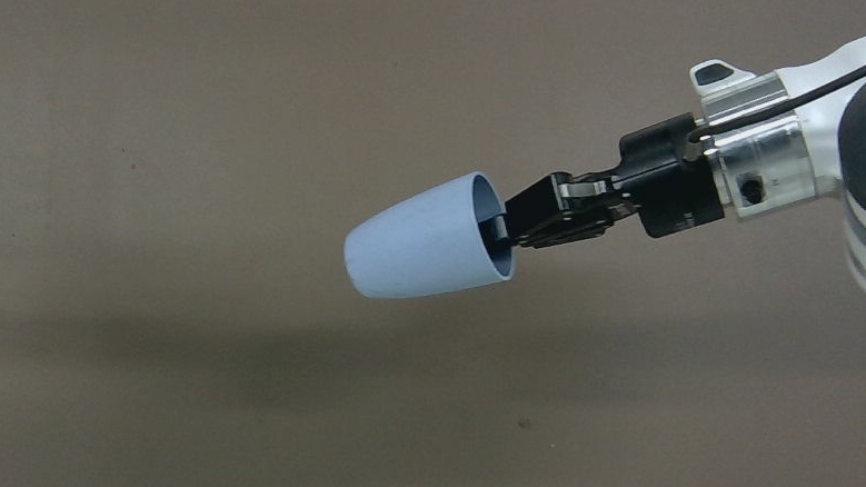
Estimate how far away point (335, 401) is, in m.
0.84
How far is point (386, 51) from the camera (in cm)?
87.6
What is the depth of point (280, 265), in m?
0.85
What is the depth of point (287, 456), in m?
0.83
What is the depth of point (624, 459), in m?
0.84
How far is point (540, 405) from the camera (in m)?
0.84
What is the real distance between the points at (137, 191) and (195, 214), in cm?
6.9
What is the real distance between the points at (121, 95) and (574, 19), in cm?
52.9
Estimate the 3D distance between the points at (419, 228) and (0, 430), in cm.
57.9
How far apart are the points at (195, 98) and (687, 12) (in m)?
0.58
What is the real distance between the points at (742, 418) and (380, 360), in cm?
40.6
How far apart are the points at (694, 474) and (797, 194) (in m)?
0.47
